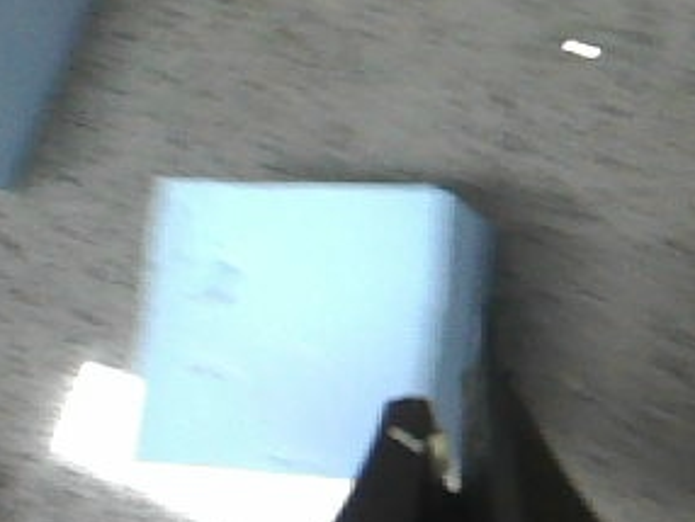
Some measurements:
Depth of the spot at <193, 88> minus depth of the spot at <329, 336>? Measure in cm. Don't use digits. eight centimetres
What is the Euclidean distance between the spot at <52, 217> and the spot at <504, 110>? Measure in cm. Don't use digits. twelve centimetres
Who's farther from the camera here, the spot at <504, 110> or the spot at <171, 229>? the spot at <504, 110>
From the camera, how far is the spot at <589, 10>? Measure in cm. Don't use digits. twenty-nine centimetres
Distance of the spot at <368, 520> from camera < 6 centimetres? no
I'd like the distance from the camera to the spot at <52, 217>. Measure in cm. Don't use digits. thirty-two centimetres
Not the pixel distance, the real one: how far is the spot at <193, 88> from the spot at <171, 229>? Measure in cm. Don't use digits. eight centimetres
